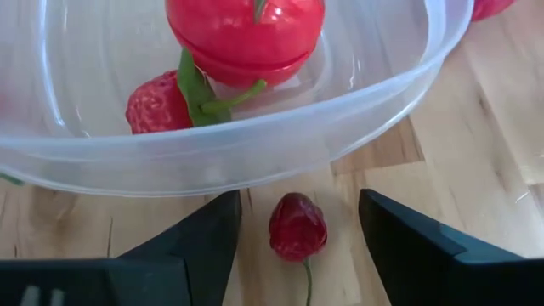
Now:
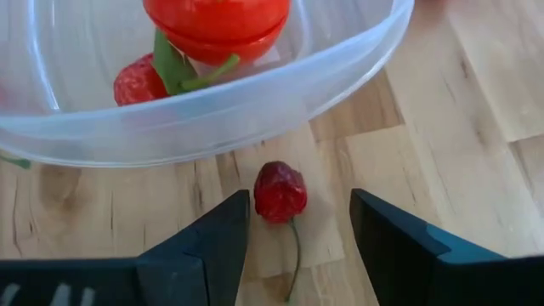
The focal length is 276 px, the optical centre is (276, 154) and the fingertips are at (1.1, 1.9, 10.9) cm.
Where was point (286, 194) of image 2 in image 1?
[304, 231]
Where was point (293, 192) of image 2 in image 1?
[312, 229]
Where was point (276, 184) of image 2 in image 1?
[294, 220]
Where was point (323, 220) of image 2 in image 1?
[340, 258]
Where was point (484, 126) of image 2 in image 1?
[504, 168]
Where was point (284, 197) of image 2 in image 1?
[301, 234]
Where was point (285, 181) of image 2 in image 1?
[304, 217]
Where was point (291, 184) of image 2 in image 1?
[310, 221]
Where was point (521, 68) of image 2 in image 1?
[537, 109]
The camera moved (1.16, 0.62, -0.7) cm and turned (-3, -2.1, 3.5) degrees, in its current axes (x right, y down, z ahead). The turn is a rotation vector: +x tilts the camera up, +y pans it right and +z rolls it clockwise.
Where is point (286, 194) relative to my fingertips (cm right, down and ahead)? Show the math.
In image 1: (304, 231)
Lens distortion: small
Corrected for the turn = (304, 231) rotated by (3, 2.1, -3.5) degrees = (318, 214)
Disparity in x = 318 − 286 = 32 px
Pixels from centre = 318 − 276 = 42 px
Depth = (focal length × move right − pixels from centre × move ahead) ÷ disparity = (276 × 1.16 − 42 × (-0.7)) ÷ 32 = (320.16 − (-29.4)) ÷ 32 = 349.56 ÷ 32 = 10.9 cm
Right of the camera = (x − centre x) × depth ÷ focal length = (286 − 276) × 10.9 ÷ 276 = 0.4 cm
Down from the camera = (y − centre y) × depth ÷ focal length = (194 − 154) × 10.9 ÷ 276 = 1.6 cm
From the fingertips = (right, down, depth) − fingertips = (0.4, 1.6, 10.9) − (1.1, 1.9, 10.9) = (-0.7, -0.3, 0.0) cm
Is that point where the fingertips would close? yes
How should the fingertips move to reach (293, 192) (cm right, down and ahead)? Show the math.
In image 1: (312, 229)
Lens distortion: small
Corrected for the turn = (312, 229) rotated by (3, 2.1, -3.5) degrees = (326, 211)
Disparity in x = 326 − 293 = 33 px
Pixels from centre = 326 − 276 = 50 px
Depth = (focal length × move right − pixels from centre × move ahead) ÷ disparity = (276 × 1.16 − 50 × (-0.7)) ÷ 33 = (320.16 − (-35)) ÷ 33 = 355.16 ÷ 33 = 10.8 cm
Right of the camera = (x − centre x) × depth ÷ focal length = (293 − 276) × 10.8 ÷ 276 = 0.7 cm
Down from the camera = (y − centre y) × depth ÷ focal length = (192 − 154) × 10.8 ÷ 276 = 1.5 cm
From the fingertips = (right, down, depth) − fingertips = (0.7, 1.5, 10.8) − (1.1, 1.9, 10.9) = (-0.4, -0.4, -0.1) cm
Is that point where the fingertips would close? yes
